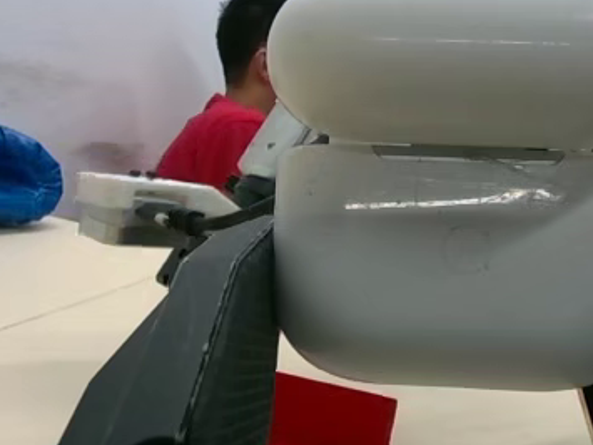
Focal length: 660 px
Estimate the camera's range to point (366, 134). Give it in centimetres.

8.7 centimeters

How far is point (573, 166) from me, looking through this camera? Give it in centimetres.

8.3 centimeters

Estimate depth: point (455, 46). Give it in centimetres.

7.8 centimeters

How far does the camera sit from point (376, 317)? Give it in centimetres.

8.7 centimeters

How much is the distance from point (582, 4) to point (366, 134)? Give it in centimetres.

3.2 centimeters

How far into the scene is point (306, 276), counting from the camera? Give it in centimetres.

9.0 centimeters

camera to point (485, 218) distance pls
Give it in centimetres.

8.4 centimeters

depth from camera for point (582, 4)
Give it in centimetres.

7.6 centimeters

